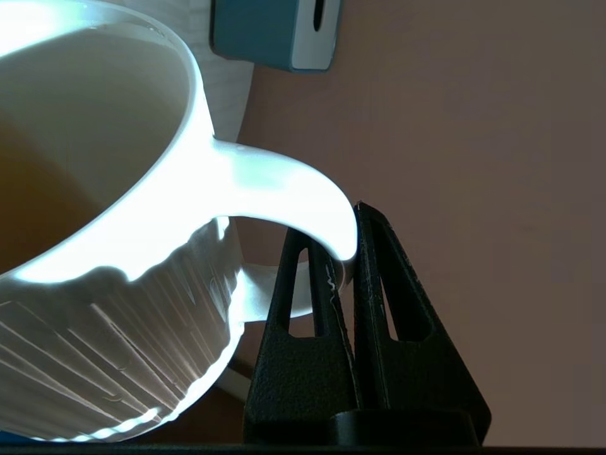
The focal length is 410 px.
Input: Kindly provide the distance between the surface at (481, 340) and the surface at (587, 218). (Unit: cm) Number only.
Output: 18.4
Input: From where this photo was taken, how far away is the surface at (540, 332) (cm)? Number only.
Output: 45.4
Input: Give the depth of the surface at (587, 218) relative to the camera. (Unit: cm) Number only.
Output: 39.6
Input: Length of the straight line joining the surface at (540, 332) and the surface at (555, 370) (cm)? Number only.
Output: 5.1
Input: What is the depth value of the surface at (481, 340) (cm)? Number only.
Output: 48.7
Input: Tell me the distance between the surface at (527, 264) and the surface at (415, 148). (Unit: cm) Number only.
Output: 17.6
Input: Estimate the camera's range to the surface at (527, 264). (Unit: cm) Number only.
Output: 43.5
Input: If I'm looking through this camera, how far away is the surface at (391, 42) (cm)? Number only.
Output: 42.3
